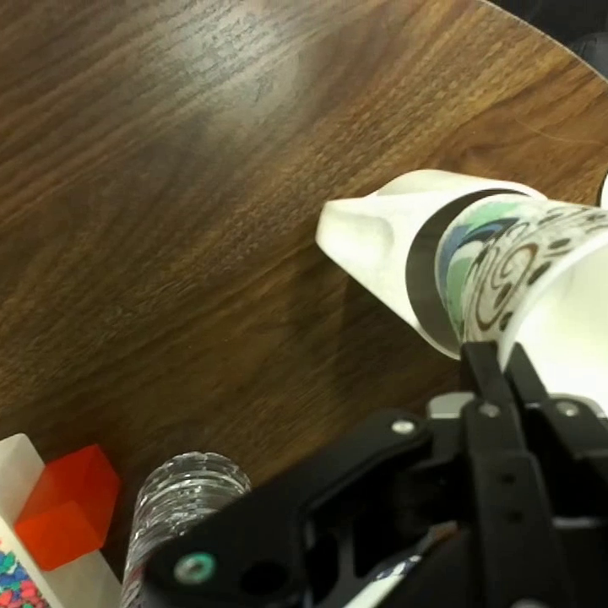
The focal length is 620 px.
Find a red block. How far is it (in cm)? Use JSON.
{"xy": [67, 507], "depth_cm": 29.0}
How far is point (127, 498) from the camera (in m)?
0.360
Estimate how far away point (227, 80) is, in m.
0.315
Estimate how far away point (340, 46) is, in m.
0.325
